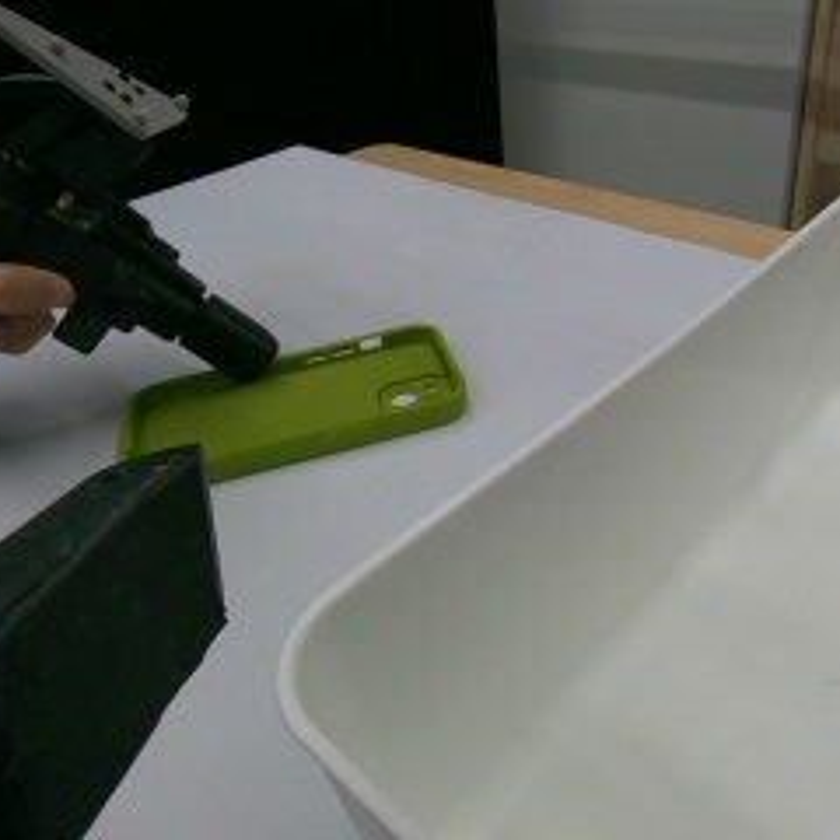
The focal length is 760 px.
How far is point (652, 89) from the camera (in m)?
1.55
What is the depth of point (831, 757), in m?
0.20
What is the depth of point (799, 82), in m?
1.36
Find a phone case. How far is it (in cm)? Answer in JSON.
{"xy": [355, 393], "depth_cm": 36.1}
